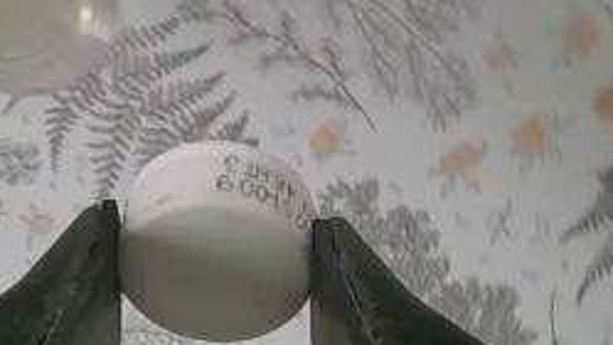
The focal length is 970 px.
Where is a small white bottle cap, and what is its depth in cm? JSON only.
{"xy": [212, 247], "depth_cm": 13.7}
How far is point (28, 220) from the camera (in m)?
0.47
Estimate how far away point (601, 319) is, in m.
0.41
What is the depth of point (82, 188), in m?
0.47
